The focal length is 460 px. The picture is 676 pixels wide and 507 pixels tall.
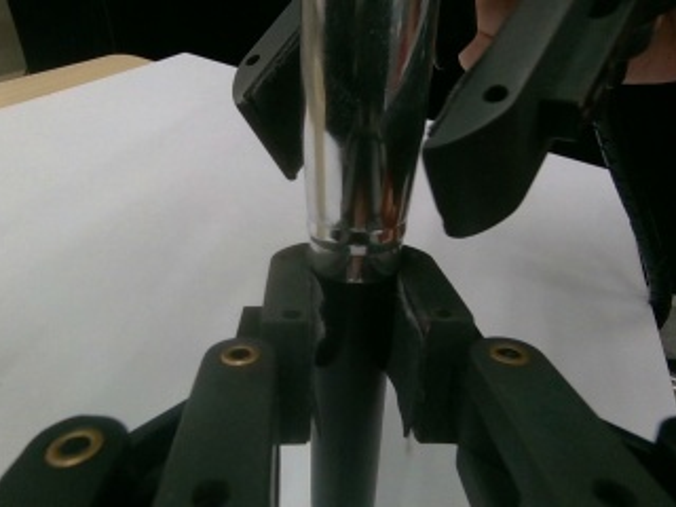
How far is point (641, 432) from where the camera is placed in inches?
8.51

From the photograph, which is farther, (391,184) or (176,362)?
(176,362)

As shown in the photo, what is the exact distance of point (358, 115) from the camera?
7.0cm

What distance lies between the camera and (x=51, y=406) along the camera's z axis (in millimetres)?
169

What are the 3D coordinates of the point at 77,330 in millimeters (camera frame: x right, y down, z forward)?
(-118, 35, 199)

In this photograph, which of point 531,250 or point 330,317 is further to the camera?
point 531,250

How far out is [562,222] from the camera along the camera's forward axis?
364 millimetres

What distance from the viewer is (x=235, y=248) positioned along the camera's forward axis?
0.267m

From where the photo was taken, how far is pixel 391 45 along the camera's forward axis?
6.4 centimetres

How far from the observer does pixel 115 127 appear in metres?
0.361

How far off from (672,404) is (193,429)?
0.850ft

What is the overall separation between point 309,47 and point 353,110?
1.1 centimetres

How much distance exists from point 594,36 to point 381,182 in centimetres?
3.9

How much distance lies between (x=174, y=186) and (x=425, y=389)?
0.273 meters

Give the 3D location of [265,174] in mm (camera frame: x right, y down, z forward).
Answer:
(-56, -60, 345)

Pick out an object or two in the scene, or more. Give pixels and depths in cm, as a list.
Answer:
- shiny silver ferrule (353, 127): 7.1 cm

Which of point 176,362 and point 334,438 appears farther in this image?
point 176,362

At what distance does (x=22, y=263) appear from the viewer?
225 millimetres
